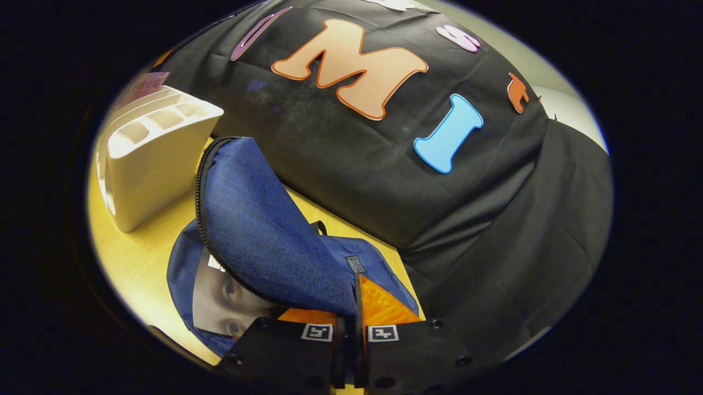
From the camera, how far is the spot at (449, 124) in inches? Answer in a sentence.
It's roughly 18.5 in from the lens.
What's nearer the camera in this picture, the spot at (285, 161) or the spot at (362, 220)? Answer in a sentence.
The spot at (285, 161) sits closer.
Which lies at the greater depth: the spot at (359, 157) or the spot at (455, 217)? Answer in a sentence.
The spot at (455, 217) is the more distant one.
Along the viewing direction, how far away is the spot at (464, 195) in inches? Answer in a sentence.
I'd estimate 23.6 in.
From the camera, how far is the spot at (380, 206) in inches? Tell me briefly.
23.7 in, roughly.
